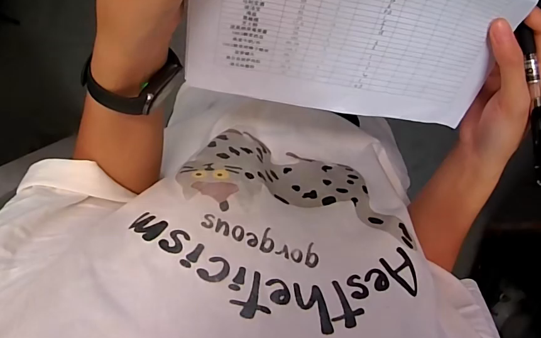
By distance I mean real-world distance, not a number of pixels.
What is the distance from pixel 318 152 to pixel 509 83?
0.664ft

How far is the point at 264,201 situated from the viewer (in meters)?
0.28

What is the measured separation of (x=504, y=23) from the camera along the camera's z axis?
202 mm

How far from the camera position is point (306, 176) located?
335mm

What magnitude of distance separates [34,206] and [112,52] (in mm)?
127

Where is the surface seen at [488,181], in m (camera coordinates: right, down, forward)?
(0.180, 0.015, 0.281)

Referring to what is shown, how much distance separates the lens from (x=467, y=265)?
1.64 m

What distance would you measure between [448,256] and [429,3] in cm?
25.7

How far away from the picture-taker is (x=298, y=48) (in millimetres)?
219

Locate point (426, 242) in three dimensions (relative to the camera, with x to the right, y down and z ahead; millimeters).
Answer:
(158, 75, 360)

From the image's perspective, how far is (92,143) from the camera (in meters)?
0.27

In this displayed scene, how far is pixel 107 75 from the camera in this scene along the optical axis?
0.20 m

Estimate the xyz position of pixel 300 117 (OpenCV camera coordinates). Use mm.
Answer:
(32, -53, 401)

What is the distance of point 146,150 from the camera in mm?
287

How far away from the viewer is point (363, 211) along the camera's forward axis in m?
0.30

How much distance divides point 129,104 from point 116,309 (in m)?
0.12

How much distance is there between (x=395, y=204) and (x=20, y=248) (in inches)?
11.22
